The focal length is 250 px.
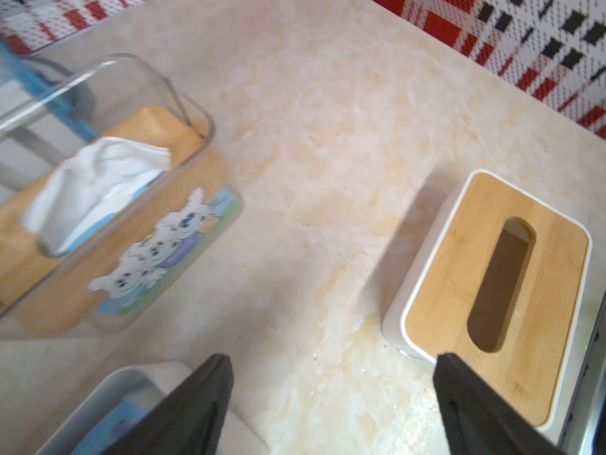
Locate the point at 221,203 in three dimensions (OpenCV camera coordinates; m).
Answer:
(-0.072, -0.020, 0.240)

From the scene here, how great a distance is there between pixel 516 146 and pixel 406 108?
0.489 feet

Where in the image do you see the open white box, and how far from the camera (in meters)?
(106, 403), 0.175 meters

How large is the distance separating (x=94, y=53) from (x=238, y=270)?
0.350 m

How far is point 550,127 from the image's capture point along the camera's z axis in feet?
1.016

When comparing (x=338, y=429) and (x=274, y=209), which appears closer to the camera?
(x=338, y=429)

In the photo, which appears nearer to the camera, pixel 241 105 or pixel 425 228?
pixel 425 228

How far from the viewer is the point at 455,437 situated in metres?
0.078

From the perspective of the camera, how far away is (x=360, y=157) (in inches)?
11.83

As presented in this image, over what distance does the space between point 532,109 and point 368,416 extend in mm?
417

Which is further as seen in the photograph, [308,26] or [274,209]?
[308,26]

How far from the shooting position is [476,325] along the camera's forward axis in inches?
7.34

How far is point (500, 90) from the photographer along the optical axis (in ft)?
1.100

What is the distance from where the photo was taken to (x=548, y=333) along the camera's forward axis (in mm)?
174

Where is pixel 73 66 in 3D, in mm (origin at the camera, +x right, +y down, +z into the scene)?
(-292, -194, 362)

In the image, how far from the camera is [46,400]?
230mm

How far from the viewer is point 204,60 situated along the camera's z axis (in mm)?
364

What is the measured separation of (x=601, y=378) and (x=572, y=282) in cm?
10.5
